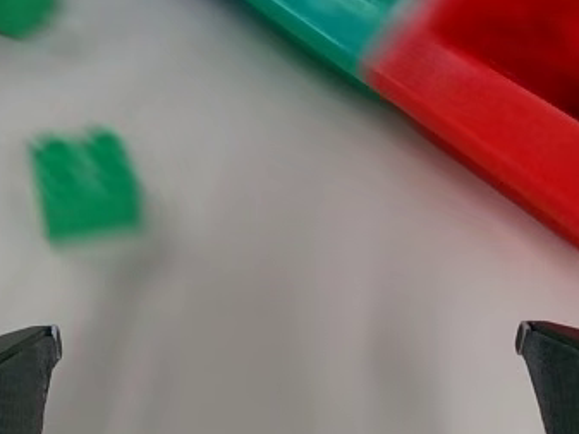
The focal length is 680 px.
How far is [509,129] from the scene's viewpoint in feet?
0.772

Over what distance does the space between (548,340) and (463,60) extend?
0.168 meters

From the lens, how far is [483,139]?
0.788 ft

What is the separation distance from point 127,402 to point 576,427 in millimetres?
124

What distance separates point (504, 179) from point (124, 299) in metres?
0.136

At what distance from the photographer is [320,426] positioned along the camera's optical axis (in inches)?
6.90

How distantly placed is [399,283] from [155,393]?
8.6 centimetres

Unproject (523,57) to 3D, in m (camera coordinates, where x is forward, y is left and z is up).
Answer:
(0.271, -0.089, 0.061)

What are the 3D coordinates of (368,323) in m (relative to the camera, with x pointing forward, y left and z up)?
(0.204, -0.024, -0.032)

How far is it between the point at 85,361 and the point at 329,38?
0.534 ft

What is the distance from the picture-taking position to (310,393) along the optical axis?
0.183m

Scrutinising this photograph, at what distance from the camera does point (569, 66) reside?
27.0cm

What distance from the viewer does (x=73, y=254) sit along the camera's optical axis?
0.219 meters

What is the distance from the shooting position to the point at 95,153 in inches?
8.62

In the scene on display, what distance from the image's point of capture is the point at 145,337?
195 mm

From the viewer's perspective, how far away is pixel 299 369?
0.189 meters

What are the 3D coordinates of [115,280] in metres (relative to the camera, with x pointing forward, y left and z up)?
(0.212, 0.055, -0.020)
